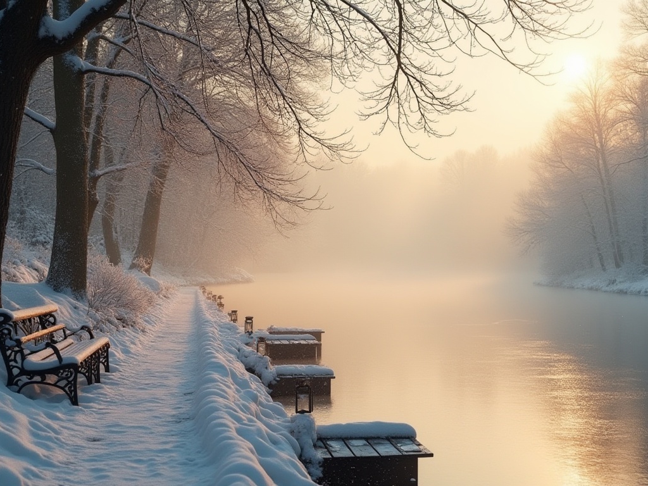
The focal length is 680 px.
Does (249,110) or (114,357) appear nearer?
(114,357)

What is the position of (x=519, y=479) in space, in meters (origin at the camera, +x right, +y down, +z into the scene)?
(2.17, 2.63, 7.48)

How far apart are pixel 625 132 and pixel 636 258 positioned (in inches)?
339

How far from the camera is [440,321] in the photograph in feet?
74.4

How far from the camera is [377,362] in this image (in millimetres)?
14583

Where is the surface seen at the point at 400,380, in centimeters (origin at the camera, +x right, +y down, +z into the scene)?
(144, 257, 1269)

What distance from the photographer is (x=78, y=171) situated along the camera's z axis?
1172 cm

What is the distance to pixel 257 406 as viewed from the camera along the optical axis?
7.59m

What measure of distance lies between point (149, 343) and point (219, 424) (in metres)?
6.73

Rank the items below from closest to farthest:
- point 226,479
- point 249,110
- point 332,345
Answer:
point 226,479 → point 332,345 → point 249,110

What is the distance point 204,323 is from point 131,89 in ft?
17.6

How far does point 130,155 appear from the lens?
2000 centimetres

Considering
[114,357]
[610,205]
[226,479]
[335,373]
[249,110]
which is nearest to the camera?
[226,479]

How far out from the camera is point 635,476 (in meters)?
7.29

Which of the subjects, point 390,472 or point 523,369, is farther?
point 523,369

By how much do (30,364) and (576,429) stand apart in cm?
693

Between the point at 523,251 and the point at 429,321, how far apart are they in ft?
95.5

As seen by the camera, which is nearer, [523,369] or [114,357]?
[114,357]

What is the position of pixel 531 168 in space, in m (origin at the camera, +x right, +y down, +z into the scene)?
(16.54, -5.93, 53.78)

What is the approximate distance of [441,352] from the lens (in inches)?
627

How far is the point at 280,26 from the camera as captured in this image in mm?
16302

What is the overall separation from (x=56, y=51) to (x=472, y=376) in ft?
29.9

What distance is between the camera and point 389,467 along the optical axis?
666 centimetres
